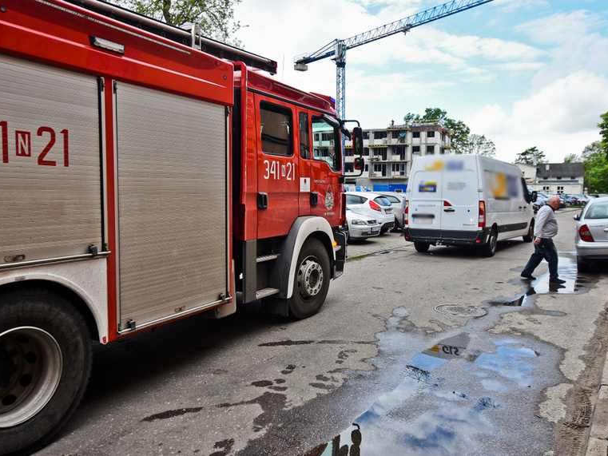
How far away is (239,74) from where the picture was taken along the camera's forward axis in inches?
185

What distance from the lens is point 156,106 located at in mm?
3662

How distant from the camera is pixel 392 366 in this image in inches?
170

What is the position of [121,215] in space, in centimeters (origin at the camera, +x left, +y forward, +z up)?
(134, 337, 9)

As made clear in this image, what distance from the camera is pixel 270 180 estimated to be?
509 cm

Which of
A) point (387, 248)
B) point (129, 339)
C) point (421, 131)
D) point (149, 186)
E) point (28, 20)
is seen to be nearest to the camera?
point (28, 20)

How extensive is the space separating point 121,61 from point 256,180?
1.87 metres

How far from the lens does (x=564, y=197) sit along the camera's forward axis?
199ft

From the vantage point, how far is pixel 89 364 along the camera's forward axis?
3236 millimetres

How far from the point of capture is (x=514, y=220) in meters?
12.9

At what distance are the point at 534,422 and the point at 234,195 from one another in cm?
331

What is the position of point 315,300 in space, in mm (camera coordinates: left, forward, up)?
(-152, 6080, -975)

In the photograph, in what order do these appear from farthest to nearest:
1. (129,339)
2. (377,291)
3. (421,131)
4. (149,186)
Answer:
1. (421,131)
2. (377,291)
3. (129,339)
4. (149,186)

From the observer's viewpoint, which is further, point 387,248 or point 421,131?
point 421,131

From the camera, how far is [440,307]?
6.62 metres

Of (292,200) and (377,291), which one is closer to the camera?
(292,200)

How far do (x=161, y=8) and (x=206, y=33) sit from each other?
6.42ft

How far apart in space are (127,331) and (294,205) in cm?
266

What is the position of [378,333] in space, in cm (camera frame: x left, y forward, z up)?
(-88, 537, -125)

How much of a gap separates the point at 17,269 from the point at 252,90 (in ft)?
9.57

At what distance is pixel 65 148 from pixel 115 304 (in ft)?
3.78

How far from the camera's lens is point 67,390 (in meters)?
3.08

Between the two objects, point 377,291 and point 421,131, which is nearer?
point 377,291
